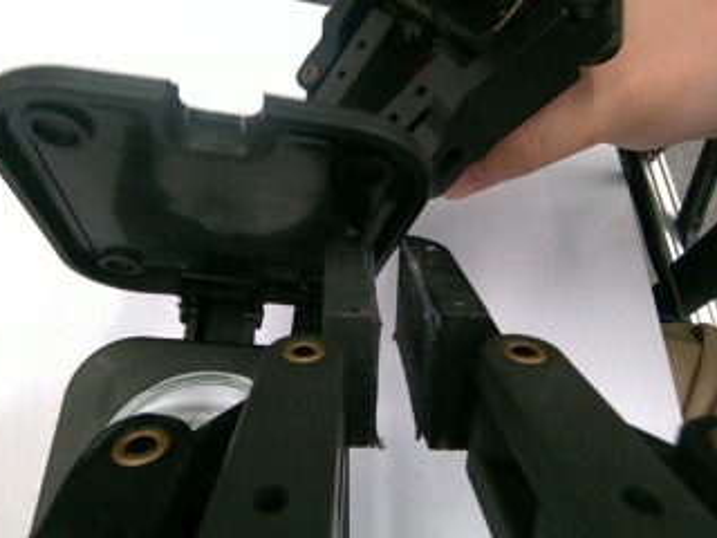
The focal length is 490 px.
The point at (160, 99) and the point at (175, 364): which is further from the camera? Looking at the point at (160, 99) and the point at (175, 364), the one further back is the point at (175, 364).
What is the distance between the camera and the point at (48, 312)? The picture puts the point at (48, 312) at a depth of 202 mm.
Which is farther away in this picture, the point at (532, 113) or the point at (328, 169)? Comparing how far the point at (532, 113) and the point at (328, 169) are from the camera, the farther is the point at (532, 113).
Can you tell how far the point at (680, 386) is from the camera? The camera is separated from the point at (680, 386) by 315 mm.
